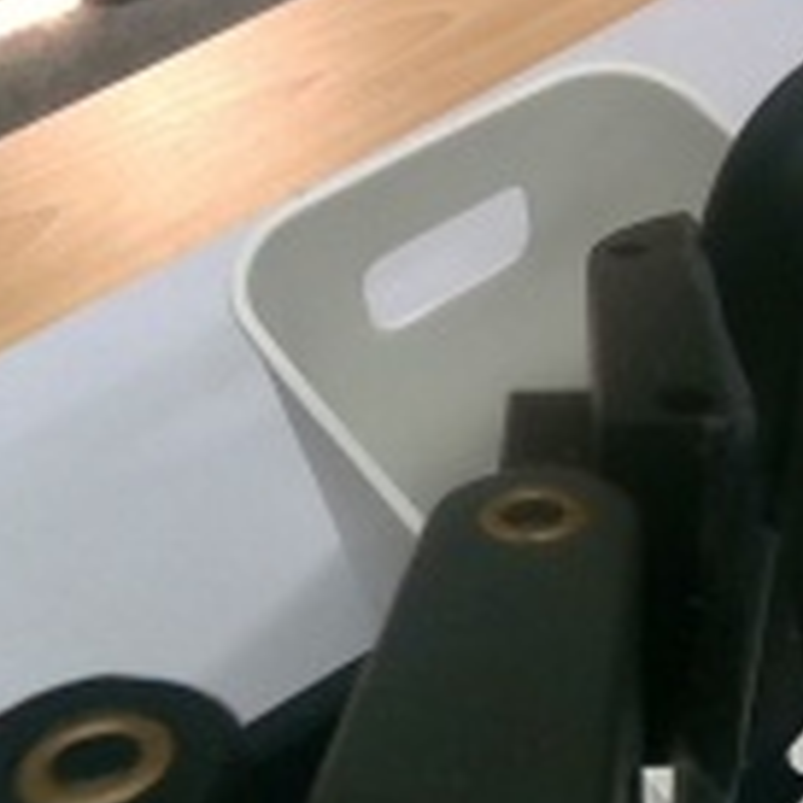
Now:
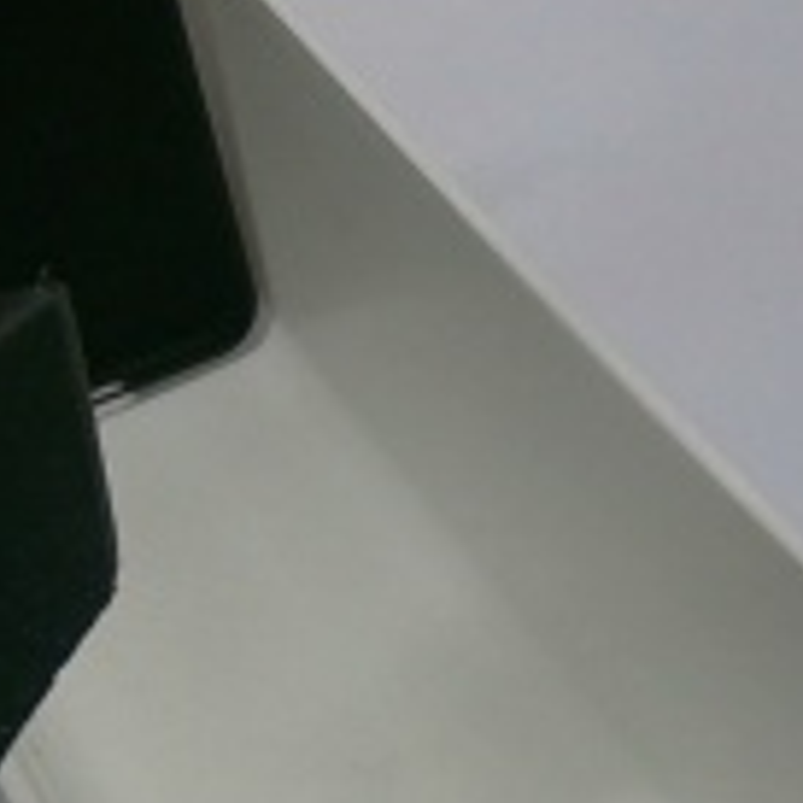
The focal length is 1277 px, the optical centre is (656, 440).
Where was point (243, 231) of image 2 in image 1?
hidden
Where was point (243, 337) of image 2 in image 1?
hidden
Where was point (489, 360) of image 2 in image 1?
out of view
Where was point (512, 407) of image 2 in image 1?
out of view
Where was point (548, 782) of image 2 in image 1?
out of view
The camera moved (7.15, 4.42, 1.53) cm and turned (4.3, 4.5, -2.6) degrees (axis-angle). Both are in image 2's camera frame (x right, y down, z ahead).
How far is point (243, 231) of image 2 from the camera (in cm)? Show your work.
Match in image 1: hidden, so can't triangulate
Depth ~ 28.2 cm
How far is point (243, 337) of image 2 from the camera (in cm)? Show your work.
Match in image 1: hidden, so can't triangulate
Depth ~ 28.9 cm
